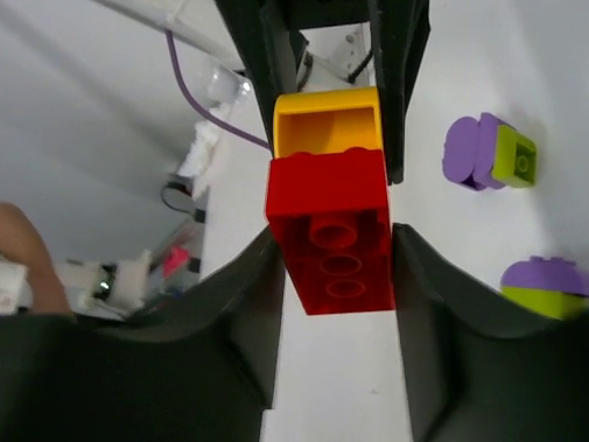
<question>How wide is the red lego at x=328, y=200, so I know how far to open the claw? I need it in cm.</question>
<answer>3.1 centimeters.</answer>
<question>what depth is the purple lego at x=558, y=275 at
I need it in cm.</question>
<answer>30.9 centimeters.</answer>
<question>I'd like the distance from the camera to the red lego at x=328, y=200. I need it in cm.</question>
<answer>11.7 centimeters.</answer>
